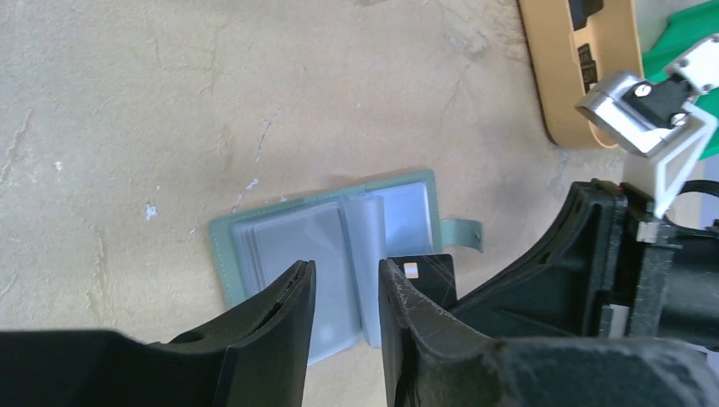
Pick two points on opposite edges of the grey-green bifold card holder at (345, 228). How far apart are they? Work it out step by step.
True size ≈ 10.6 cm
Opposite edges: (336, 191), (372, 345)
Apparent size = √((372 - 336)² + (345 - 191)²) = 158 px
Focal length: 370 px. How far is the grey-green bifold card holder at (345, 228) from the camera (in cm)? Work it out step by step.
Distance from the camera = focal length × true size / apparent size = 370 × 10.6 / 158 = 24.8 cm
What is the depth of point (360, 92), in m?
0.243
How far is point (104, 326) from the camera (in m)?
0.181
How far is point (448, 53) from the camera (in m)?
0.277
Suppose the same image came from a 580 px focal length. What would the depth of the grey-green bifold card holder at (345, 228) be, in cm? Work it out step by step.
Distance from the camera = focal length × true size / apparent size = 580 × 10.6 / 158 = 38.9 cm
